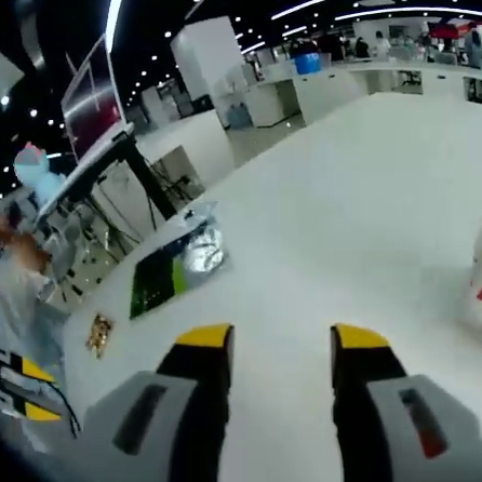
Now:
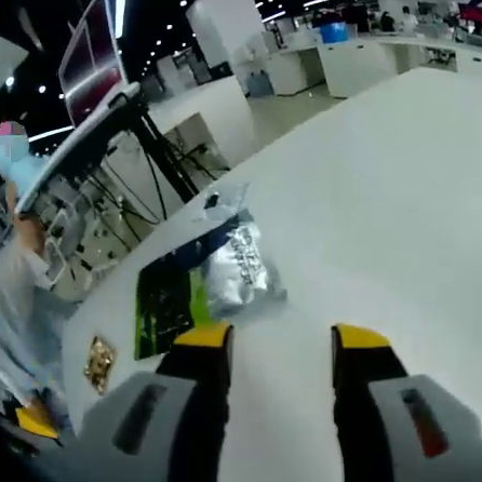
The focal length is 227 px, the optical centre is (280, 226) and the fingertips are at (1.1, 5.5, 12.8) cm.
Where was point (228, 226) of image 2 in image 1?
[199, 228]
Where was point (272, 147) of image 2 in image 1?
[243, 169]
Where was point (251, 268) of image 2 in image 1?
[212, 251]
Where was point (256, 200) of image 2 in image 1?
[226, 214]
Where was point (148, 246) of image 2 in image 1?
[140, 250]
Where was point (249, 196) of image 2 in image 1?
[218, 208]
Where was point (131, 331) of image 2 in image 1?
[127, 303]
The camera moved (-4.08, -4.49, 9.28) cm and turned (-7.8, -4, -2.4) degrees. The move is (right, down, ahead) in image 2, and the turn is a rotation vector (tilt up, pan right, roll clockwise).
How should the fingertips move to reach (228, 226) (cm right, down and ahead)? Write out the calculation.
In image 1: (199, 228)
Lens distortion: small
Corrected for the turn = (199, 228) rotated by (7.8, 4, 2.4) degrees = (216, 194)
Parallax in y = 194 - 226 = -32 px
Pixels from centre = 194 - 226 = -32 px
Depth = (focal length × move down - pixels from centre × move ahead) / parallax = (227 × (-4.49) - (-32) × 9.28) / (-32) = (-1019.23 - (-296.96)) / (-32) = -722.27 / (-32) = 22.6 cm
Right of the camera = (x - centre x) × depth / focal length = (228 - 280) × 22.6 / 227 = -5.2 cm
Down from the camera = (y - centre y) × depth / focal length = (226 - 226) × 22.6 / 227 = 0.0 cm
From the fingertips = (right, down, depth) - fingertips = (-5.2, 0.0, 22.6) - (1.1, 5.5, 12.8) = (-6.3, -5.5, 9.8) cm
If I closed now, would that point be between the fingertips? no
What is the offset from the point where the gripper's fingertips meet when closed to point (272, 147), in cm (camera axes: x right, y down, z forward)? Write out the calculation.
In image 1: (243, 169)
Lens distortion: too large to triangulate
Depth by eye ≈ 32.7 cm
Right of the camera ≈ -1.1 cm
Down from the camera ≈ -11.8 cm
From the fingertips = (right, down, depth) - fingertips = (-1.1, -11.8, 32.7) - (1.1, 5.5, 12.8) = (-2.2, -17.3, 19.9) cm
If I closed now, would that point be between the fingertips? no
